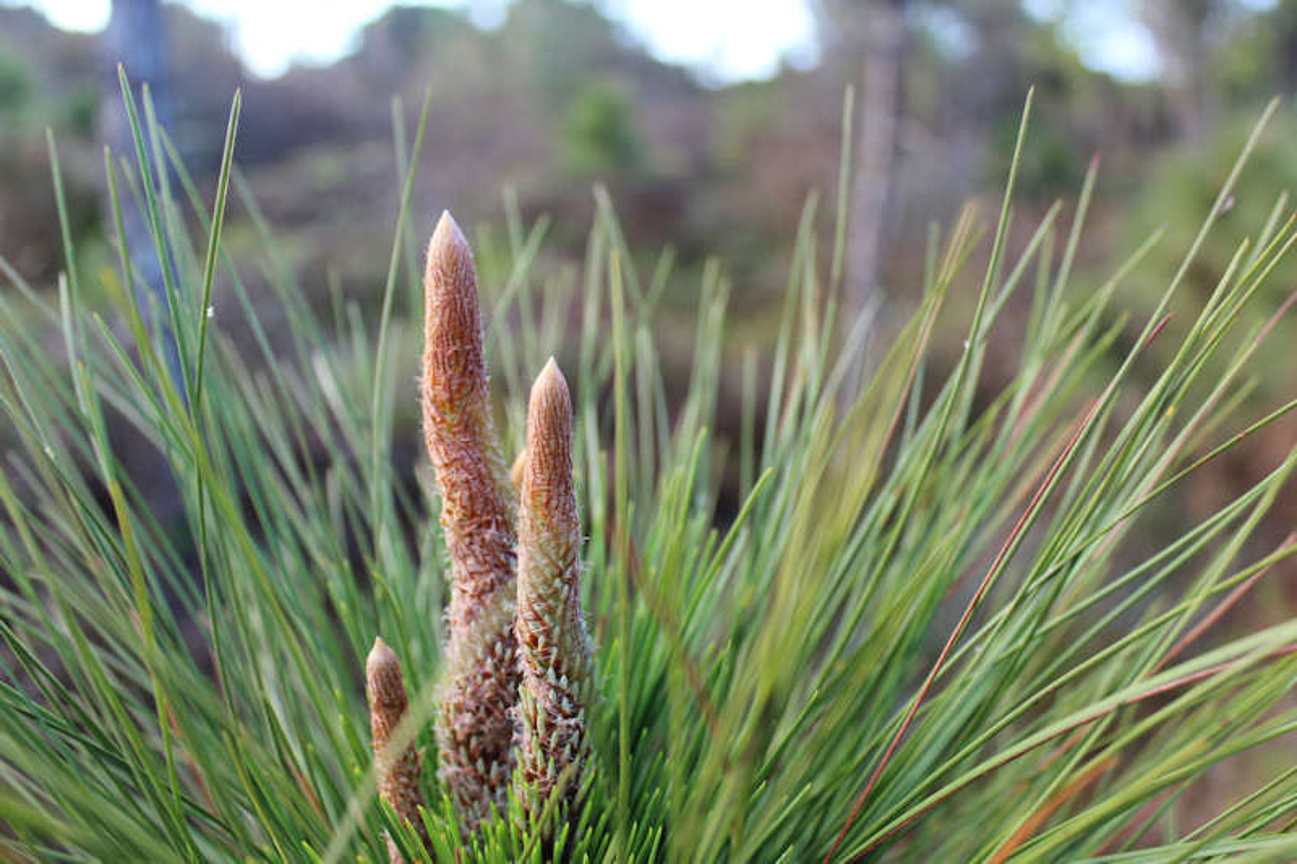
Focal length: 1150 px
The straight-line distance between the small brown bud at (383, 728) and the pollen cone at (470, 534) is 0.04 m.
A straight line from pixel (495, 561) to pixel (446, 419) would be 0.03 m long.
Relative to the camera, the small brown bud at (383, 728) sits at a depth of 0.21 m.
